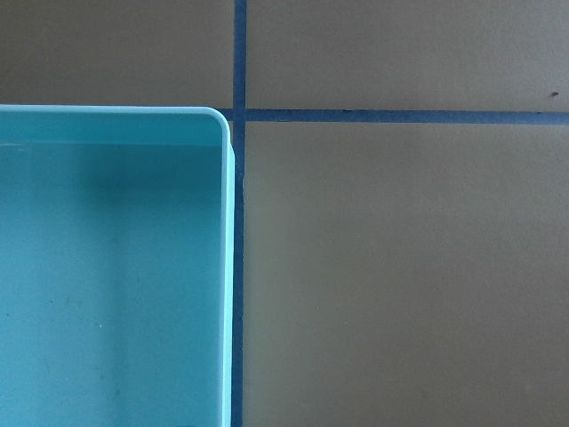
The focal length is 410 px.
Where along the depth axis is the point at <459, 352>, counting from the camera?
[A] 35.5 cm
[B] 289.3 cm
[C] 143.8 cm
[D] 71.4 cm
[A] 35.5 cm
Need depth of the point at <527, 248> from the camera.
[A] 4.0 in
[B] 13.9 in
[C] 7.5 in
[B] 13.9 in
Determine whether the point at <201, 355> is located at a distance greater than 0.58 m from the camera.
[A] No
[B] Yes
[A] No
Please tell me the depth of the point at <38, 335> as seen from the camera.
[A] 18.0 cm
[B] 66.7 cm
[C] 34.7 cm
[C] 34.7 cm
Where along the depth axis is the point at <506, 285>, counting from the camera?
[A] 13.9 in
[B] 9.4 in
[A] 13.9 in
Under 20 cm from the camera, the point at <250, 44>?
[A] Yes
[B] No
[B] No
